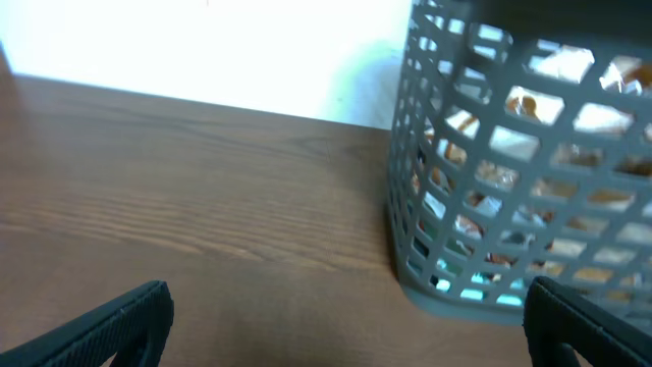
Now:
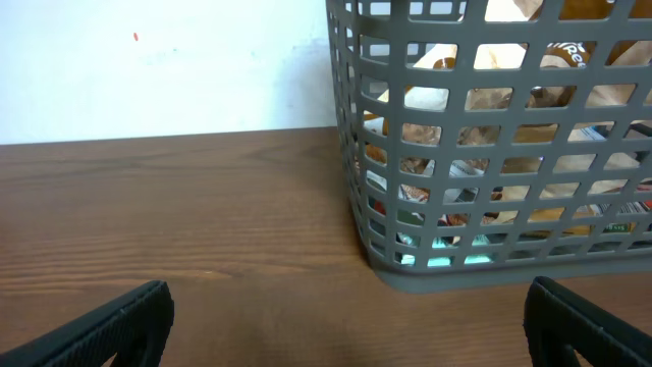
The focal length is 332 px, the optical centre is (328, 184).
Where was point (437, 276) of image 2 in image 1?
[465, 306]
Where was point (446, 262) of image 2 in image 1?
[479, 295]
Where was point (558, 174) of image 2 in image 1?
[620, 241]
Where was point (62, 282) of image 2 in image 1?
[106, 230]
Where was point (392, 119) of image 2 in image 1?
[473, 155]
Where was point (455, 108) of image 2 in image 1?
[540, 160]
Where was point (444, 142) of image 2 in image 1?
[518, 188]
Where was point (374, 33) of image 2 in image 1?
[478, 67]
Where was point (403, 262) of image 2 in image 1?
[438, 287]
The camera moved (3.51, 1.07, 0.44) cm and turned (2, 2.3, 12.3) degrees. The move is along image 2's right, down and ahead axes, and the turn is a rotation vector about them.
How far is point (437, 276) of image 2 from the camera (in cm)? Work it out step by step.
In image 1: (465, 306)
Lens distortion: small
With the camera's turn undone = (465, 306) rotated by (-2, -2.3, -12.3) degrees = (475, 286)
Parallax in x = 475 - 437 = 38 px
Pixels from centre = 475 - 328 = 147 px
Depth = (focal length * move right - pixels from centre * move ahead) / parallax = (332 * 3.51 - 147 * 0.44) / 38 = (1165.32 - 64.68) / 38 = 1100.64 / 38 = 29.0 cm
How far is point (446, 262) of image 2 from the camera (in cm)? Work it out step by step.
In image 1: (479, 295)
Lens distortion: small
With the camera's turn undone = (479, 295) rotated by (-2, -2.3, -12.3) degrees = (486, 273)
Parallax in x = 486 - 446 = 40 px
Pixels from centre = 486 - 328 = 158 px
Depth = (focal length * move right - pixels from centre * move ahead) / parallax = (332 * 3.51 - 158 * 0.44) / 40 = (1165.32 - 69.52) / 40 = 1095.8 / 40 = 27.4 cm
